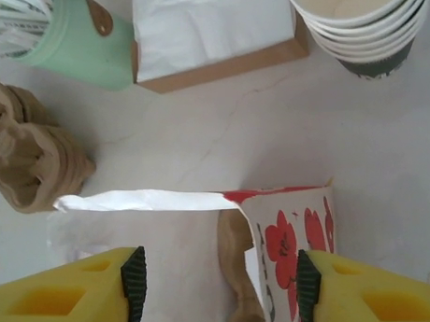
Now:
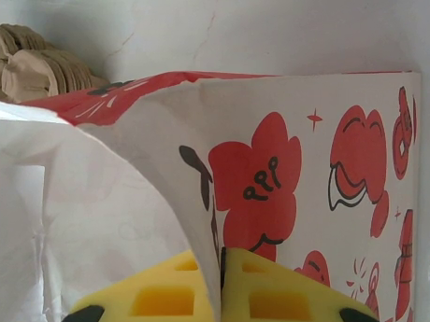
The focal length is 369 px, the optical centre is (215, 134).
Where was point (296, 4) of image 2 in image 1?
[275, 170]
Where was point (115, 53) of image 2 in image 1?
[109, 143]
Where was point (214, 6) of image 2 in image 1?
[211, 144]
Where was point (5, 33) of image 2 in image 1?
[14, 98]
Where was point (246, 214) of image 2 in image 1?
moved
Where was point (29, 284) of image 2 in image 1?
out of view
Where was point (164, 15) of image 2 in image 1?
[166, 133]
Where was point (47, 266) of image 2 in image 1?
out of view
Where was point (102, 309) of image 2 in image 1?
on the gripper
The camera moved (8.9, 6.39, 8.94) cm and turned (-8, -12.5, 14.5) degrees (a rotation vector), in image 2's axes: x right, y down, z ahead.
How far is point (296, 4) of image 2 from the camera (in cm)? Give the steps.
In image 1: (275, 170)
Lens distortion: small
With the camera's turn undone = (275, 170) rotated by (8, 12.5, -14.5) degrees = (362, 92)
Parallax in y = 92 - 4 = 88 px
Pixels from centre = 92 - 134 = -42 px
Depth = (focal length * move down - pixels from centre * move ahead) / parallax = (369 * 6.39 - (-42) * 8.94) / 88 = (2357.91 - (-375.48)) / 88 = 2733.39 / 88 = 31.1 cm
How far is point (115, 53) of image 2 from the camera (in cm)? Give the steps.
In image 1: (109, 143)
Lens distortion: small
With the camera's turn undone = (109, 143) rotated by (8, 12.5, -14.5) degrees = (190, 108)
Parallax in x = 190 - 115 = 75 px
Pixels from centre = 190 - 215 = -25 px
Depth = (focal length * move right - pixels from centre * move ahead) / parallax = (369 * 8.9 - (-25) * 8.94) / 75 = (3284.1 - (-223.5)) / 75 = 3507.6 / 75 = 46.8 cm
